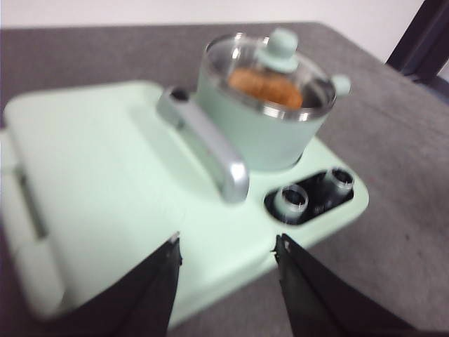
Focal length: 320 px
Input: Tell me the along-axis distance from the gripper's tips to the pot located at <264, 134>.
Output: 216 millimeters
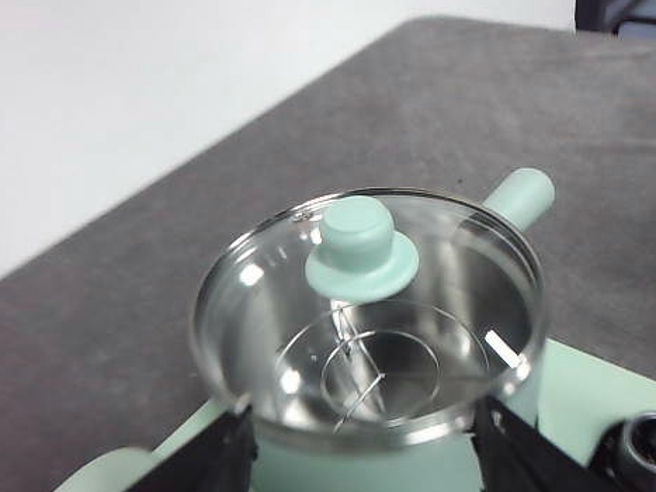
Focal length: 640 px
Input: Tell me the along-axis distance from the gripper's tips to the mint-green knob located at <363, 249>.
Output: 136 millimeters
